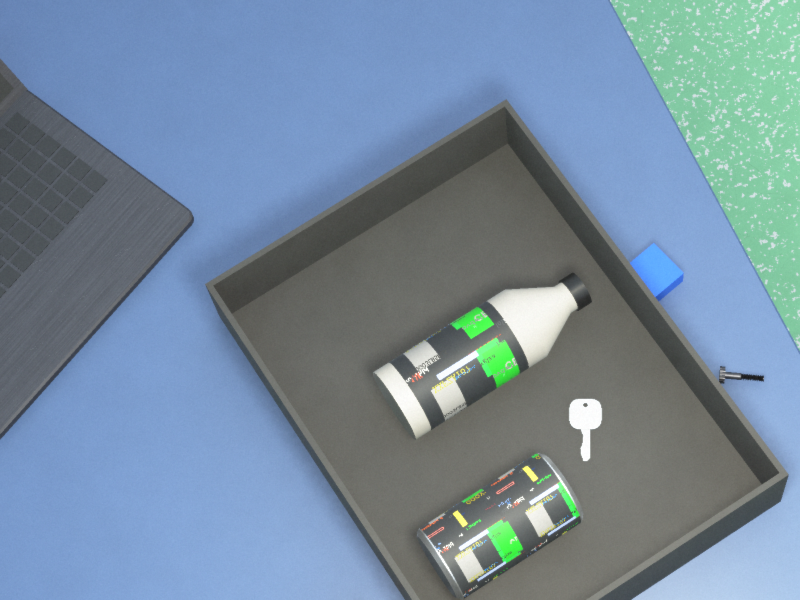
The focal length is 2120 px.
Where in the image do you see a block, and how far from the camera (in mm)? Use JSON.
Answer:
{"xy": [657, 271], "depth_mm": 1791}

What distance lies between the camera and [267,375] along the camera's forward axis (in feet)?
5.658

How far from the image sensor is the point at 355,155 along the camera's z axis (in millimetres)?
1875

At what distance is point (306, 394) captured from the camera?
1792 mm

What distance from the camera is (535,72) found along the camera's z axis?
74.41 inches

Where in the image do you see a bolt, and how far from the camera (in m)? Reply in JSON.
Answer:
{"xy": [737, 376], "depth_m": 1.759}

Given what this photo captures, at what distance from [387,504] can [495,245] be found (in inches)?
9.74

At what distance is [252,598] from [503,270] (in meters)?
0.352

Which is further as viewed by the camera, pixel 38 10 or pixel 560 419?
pixel 38 10

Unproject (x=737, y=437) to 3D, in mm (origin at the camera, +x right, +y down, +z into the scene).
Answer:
(273, 111, 1716)

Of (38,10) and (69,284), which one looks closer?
(69,284)

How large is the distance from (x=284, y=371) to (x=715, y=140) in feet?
3.733

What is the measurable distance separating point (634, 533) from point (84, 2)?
27.87 inches

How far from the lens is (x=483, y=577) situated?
1676 mm

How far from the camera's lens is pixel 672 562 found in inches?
66.13

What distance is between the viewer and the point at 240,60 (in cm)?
191.9

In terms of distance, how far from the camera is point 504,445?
5.779ft

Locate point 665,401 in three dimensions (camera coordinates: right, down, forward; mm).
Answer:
(221, 84, 1764)
